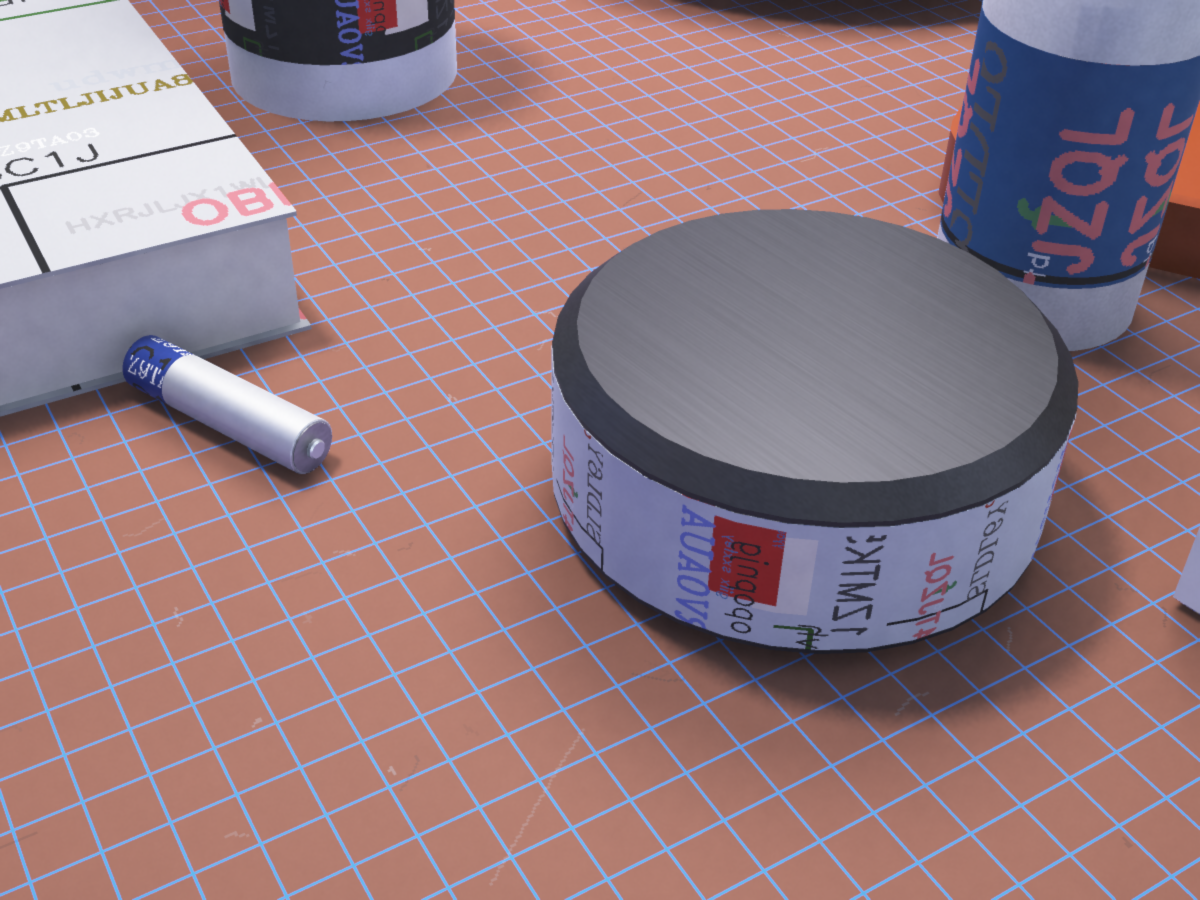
Q: How far into the scene is the can at x=807, y=428, counting from the camera? Answer in cm. Roughly is fine.
A: About 21 centimeters.
Q: distance from camera to the battery at x=228, y=404? Answer in cm. Roughly is fine.
A: About 26 centimeters.
Q: From where this photo was taken, how far away is the spot at pixel x=8, y=233? Answer in cm. Roughly is fine.
A: About 26 centimeters.
Q: Does the spot at pixel x=192, y=84 lie beyond 50 centimeters of the camera?
A: No.
Q: Depth reading at the spot at pixel x=231, y=437? Answer in cm. Roughly is fine.
A: About 26 centimeters.
